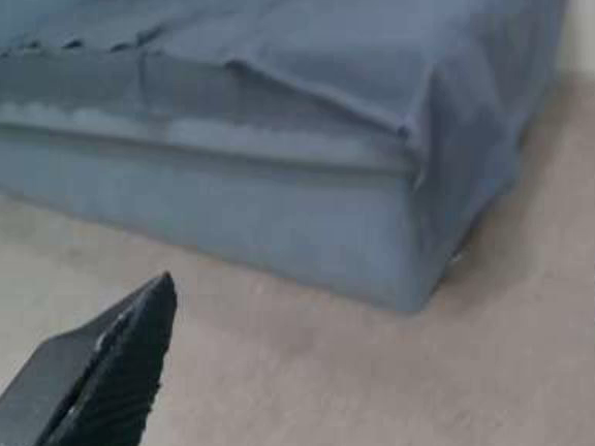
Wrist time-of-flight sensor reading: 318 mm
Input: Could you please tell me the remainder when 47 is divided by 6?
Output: It is 5
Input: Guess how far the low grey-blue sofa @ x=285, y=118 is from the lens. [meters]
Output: 0.647 meters
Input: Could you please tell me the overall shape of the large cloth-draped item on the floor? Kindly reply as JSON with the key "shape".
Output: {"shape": "rectangular box"}
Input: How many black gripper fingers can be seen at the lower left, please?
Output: Just one
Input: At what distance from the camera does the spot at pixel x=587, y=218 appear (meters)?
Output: 0.769 meters
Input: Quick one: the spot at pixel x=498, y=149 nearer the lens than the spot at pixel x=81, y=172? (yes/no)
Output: yes
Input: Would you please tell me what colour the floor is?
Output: Beige or light brown
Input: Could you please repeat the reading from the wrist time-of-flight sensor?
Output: The wrist time-of-flight sensor reads 318 mm.
